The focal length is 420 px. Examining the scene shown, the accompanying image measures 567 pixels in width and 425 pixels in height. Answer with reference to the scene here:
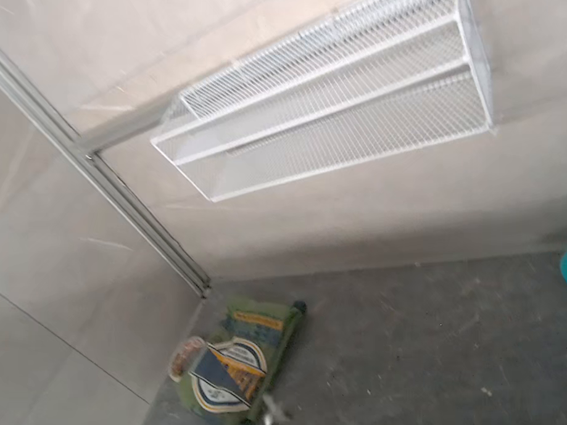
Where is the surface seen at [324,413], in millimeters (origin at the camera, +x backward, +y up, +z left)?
(-629, -285, -63)

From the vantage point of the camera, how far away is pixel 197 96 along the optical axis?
2.056 feet

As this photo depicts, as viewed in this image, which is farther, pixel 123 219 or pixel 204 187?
pixel 123 219

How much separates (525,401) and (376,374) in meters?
0.202

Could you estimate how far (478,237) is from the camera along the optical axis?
651 millimetres

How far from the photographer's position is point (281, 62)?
0.540 metres

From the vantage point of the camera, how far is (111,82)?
0.708m

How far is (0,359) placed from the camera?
0.735 metres

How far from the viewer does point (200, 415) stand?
2.446ft

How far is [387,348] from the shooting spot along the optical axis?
0.645 m

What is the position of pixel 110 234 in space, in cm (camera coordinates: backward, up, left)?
(-91.4, -4.4, 37.1)

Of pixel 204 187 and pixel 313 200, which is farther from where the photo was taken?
pixel 313 200

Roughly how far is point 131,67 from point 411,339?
1.952 feet

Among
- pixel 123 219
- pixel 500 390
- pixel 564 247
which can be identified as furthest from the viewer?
pixel 123 219

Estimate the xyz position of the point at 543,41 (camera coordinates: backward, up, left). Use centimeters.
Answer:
(-43.4, 17.5, -28.2)

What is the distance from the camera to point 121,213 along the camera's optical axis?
3.073ft

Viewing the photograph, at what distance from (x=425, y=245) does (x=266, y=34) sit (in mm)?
414

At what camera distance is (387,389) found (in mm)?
600

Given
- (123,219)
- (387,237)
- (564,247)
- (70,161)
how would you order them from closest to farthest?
1. (564,247)
2. (387,237)
3. (70,161)
4. (123,219)

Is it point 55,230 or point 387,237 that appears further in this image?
point 55,230

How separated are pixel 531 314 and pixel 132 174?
76.0 centimetres

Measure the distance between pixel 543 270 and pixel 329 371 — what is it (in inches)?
14.09

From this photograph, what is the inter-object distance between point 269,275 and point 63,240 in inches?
16.45
